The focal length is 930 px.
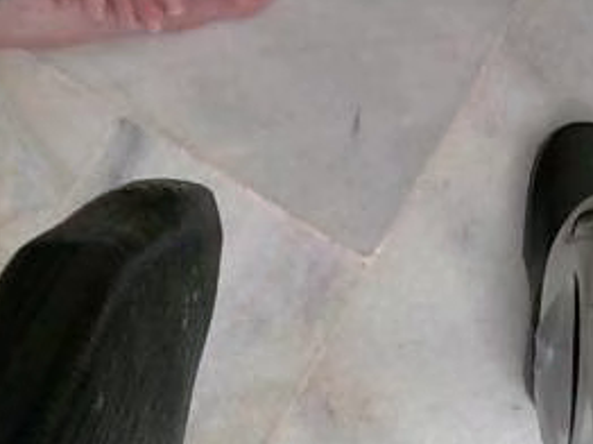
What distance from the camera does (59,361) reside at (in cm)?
6.8

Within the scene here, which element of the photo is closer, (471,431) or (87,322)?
(87,322)

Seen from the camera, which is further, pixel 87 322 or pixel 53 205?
pixel 53 205

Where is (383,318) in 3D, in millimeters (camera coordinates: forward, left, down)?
(662, -63, 67)

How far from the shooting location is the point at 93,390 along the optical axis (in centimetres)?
7.0

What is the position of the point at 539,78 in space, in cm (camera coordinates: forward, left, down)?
(62.5, -16.9, -10.0)

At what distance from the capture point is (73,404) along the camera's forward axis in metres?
0.067

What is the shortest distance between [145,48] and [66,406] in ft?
2.153

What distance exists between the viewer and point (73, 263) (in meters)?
0.077

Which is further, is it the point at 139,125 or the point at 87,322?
the point at 139,125

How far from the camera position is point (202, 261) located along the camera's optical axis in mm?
99

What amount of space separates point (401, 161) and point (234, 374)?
0.642ft

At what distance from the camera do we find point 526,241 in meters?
0.632

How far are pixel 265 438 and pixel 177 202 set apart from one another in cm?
61.5

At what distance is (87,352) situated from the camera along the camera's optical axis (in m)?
0.070

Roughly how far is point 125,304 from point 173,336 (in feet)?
0.048

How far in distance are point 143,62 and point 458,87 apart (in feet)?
0.769

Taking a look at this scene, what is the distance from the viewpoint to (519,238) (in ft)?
2.083

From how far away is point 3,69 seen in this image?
0.731 metres

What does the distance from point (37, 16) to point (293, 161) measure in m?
0.199

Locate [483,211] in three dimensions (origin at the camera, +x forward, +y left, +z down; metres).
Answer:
(0.641, -0.131, -0.007)
